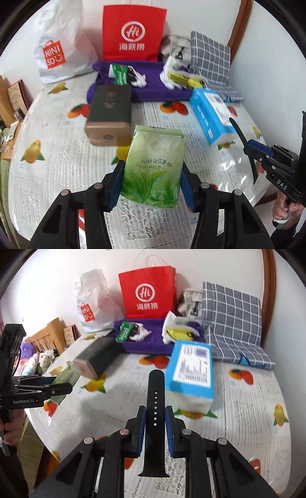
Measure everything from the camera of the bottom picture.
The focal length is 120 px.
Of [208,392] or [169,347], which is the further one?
[169,347]

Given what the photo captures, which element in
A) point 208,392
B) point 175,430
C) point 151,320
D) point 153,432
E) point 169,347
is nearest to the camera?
point 175,430

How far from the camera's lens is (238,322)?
319mm

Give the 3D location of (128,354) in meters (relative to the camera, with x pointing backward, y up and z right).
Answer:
(-0.354, 0.078, -0.085)

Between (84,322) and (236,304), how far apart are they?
0.698m

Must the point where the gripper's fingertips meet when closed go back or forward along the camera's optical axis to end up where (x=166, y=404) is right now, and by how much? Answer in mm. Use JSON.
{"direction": "forward", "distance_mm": 86}

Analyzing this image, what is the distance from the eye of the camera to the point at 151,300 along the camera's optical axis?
0.417 metres

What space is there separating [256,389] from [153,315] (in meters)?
0.481

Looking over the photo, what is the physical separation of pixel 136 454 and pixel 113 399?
0.649ft

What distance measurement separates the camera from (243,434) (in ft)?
0.526

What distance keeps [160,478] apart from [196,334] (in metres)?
0.316

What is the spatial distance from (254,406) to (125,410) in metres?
0.287

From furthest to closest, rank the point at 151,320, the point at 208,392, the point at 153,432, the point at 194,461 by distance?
the point at 151,320 → the point at 208,392 → the point at 153,432 → the point at 194,461

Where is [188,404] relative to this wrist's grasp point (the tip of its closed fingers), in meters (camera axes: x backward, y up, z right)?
(-0.065, -0.007, 0.055)

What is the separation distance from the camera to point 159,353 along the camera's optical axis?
32.5cm

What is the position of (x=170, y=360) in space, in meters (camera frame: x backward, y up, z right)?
(-0.227, 0.036, 0.030)

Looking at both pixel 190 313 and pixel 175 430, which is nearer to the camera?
pixel 175 430

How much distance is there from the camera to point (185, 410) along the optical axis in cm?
21.2

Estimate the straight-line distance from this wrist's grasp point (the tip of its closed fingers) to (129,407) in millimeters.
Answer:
115

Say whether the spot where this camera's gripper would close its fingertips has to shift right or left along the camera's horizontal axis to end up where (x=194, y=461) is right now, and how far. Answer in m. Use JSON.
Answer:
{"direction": "right", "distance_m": 0.021}

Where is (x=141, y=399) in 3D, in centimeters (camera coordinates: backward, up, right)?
(-24.2, -4.1, -3.0)

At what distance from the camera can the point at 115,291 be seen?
19.54 inches

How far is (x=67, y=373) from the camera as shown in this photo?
0.493 ft

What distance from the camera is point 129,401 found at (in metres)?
0.239

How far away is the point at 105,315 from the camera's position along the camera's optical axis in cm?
45.0

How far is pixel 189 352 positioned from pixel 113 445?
22.3cm
